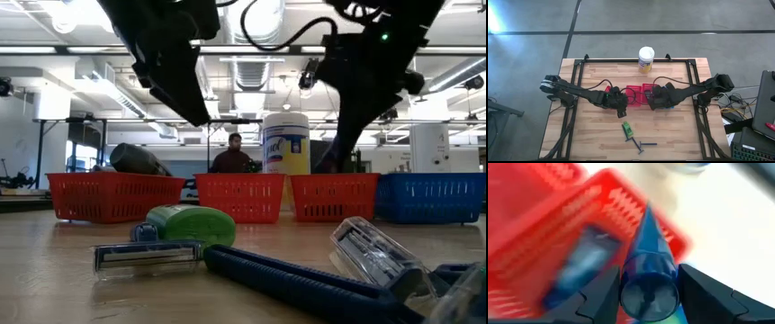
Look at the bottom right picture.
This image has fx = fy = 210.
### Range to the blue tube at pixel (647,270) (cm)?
9.0

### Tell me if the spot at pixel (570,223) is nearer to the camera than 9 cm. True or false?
False

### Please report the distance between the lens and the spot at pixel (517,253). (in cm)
17.9

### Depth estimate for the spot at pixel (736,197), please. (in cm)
32.2

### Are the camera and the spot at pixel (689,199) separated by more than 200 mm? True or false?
True

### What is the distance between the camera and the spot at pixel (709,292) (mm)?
74

